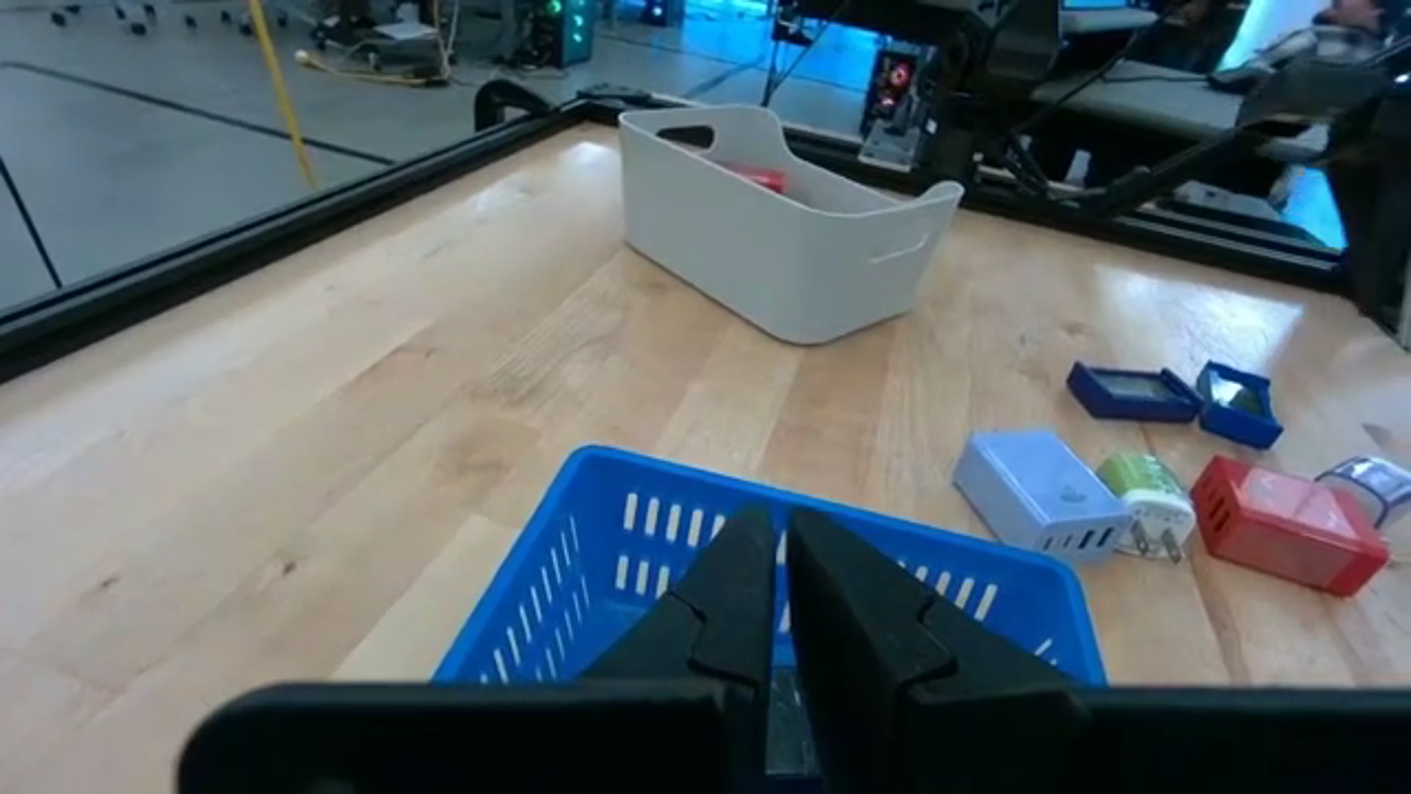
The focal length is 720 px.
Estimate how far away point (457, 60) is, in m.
4.610
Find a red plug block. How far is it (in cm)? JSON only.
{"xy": [1286, 526], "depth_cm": 30.0}
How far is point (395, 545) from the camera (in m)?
0.260
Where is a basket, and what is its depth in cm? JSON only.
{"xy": [810, 256], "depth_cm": 37.4}
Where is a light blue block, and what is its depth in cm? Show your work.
Position in the image: (1050, 510)
Edges: (977, 434), (1098, 559)
Size in pixels = √((1098 − 977)² + (559 − 434)²) = 174 px
Physical size ≈ 7.1 cm
Distance = focal length × physical size ÷ size in pixels = 720 × 7.1 ÷ 174 = 29.4 cm
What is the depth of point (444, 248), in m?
0.461
